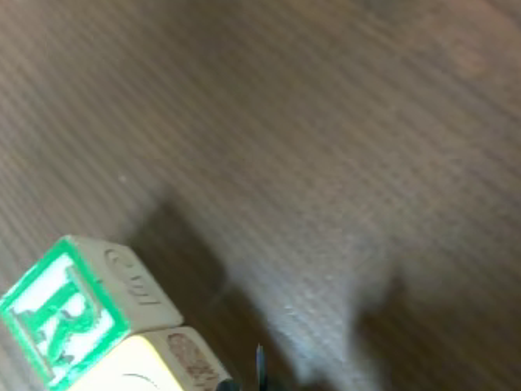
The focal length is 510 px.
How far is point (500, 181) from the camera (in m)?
0.12
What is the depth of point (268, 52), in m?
0.15
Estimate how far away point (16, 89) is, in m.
0.17
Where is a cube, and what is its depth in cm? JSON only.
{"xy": [89, 299], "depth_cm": 12.0}
